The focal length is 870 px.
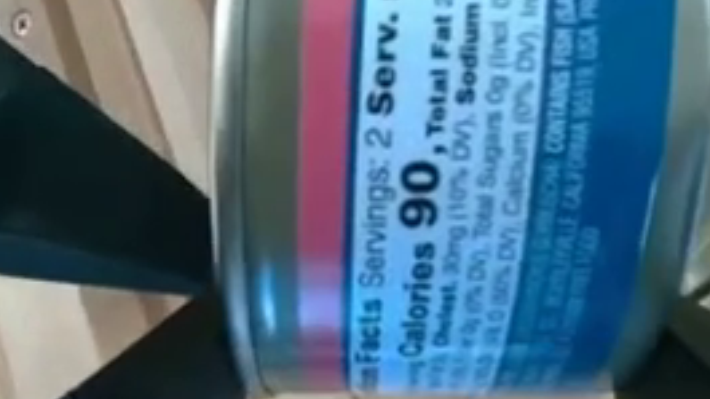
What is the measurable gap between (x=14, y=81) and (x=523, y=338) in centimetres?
10.3

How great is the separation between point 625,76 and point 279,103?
3.1 cm

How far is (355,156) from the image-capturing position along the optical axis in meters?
0.079

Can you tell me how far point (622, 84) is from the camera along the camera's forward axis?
78mm

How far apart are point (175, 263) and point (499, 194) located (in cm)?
5.7

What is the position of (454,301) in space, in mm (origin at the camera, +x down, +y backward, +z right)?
(10, -85, 9)

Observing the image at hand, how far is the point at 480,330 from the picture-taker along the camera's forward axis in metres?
0.086

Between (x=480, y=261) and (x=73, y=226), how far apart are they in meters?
0.068

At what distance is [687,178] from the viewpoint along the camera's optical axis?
81mm

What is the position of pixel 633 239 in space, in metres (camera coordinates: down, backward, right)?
(0.004, -0.082, 0.026)

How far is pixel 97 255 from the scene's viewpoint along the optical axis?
0.402ft

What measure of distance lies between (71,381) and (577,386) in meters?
0.419

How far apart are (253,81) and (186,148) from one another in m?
0.168

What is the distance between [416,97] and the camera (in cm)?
7.7

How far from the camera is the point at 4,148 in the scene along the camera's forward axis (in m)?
0.136

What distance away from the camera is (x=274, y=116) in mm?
78

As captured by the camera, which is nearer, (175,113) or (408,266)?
(408,266)

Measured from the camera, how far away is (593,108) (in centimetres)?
7.8

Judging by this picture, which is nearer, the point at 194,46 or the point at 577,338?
the point at 577,338

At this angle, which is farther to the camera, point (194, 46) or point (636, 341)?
point (194, 46)

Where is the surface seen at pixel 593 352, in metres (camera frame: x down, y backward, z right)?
(0.015, -0.088, 0.024)
